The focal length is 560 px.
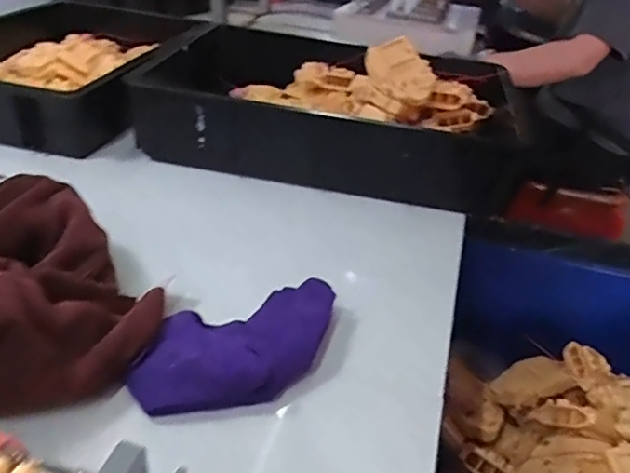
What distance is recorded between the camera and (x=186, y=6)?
1.374 m

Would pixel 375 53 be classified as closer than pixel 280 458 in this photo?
No

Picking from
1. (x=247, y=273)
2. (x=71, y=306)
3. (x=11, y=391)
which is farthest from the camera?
(x=247, y=273)

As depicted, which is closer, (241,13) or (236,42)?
(236,42)

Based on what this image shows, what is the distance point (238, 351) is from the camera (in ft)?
1.403

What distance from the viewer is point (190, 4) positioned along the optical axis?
1.372 m

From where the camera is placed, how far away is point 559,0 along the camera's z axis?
1492 mm

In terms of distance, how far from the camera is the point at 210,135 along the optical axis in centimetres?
69.6

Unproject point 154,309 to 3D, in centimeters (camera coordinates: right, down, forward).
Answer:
(-12.9, 5.9, 44.9)

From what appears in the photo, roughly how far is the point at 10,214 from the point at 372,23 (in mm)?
966

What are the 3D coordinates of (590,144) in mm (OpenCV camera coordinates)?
(642, -214, 1305)

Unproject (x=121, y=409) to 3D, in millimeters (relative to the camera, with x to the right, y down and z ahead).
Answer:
(-138, 123, 400)

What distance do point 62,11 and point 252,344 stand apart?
903 mm

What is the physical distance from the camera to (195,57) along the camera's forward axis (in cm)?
83.6

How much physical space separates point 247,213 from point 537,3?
1.305m

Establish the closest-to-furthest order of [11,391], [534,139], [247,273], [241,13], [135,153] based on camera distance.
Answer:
[11,391]
[247,273]
[135,153]
[534,139]
[241,13]

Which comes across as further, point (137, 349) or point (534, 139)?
point (534, 139)

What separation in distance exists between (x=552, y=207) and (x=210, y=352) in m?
1.188

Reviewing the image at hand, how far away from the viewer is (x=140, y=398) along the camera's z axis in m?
0.401

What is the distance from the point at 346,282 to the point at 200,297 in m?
0.140

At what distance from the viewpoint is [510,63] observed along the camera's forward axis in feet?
3.505

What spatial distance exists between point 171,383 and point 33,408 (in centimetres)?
8.9

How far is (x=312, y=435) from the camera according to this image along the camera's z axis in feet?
1.333
